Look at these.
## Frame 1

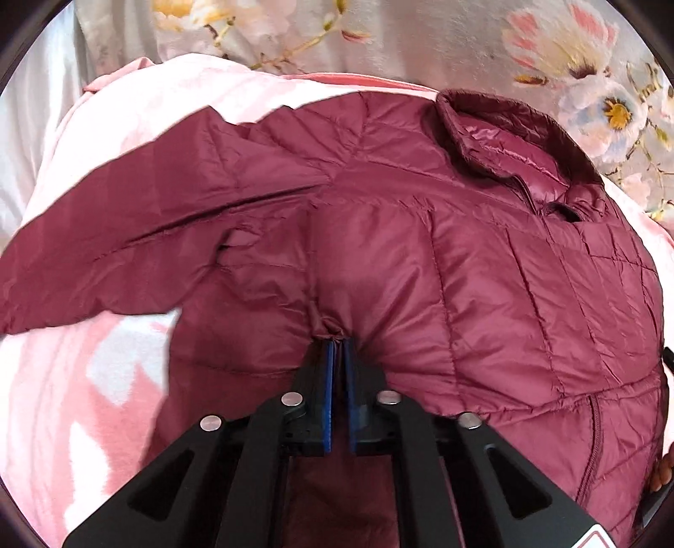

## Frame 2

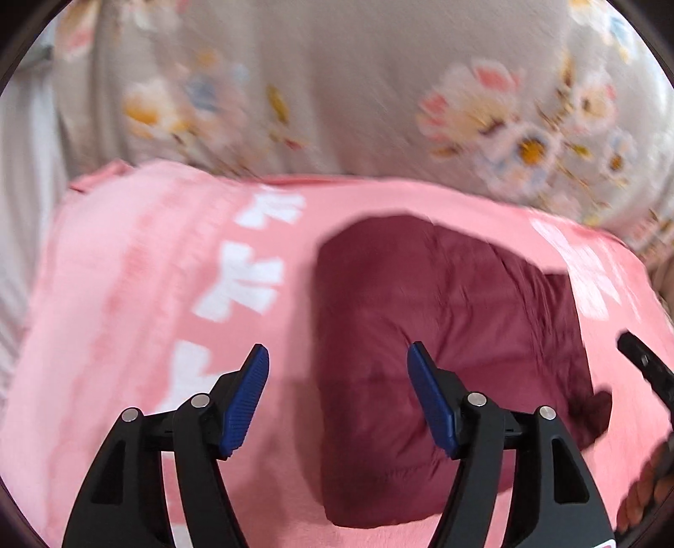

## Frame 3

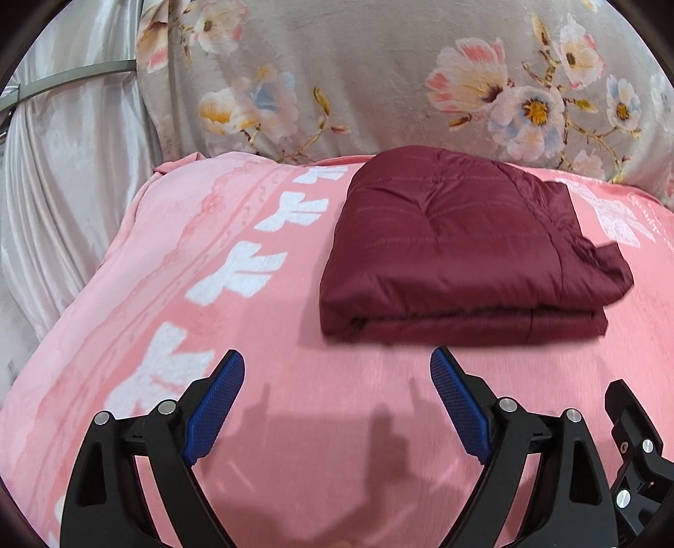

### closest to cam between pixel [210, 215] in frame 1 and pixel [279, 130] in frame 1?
pixel [210, 215] in frame 1

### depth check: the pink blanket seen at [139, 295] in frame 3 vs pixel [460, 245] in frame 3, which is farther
pink blanket seen at [139, 295] in frame 3

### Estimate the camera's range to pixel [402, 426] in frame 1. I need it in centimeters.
6.3

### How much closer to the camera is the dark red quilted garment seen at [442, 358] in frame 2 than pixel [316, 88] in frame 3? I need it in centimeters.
24.7

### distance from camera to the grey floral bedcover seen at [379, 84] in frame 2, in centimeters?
29.5

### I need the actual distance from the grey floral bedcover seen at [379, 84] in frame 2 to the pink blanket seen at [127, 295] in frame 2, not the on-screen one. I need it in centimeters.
44.7

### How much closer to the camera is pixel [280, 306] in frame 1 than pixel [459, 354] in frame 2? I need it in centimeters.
5.1

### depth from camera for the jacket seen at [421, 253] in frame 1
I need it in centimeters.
14.4

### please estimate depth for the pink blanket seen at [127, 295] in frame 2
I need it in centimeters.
24.7

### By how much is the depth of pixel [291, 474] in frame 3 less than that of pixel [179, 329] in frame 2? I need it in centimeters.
13.1

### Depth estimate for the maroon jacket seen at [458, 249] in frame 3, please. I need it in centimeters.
14.6

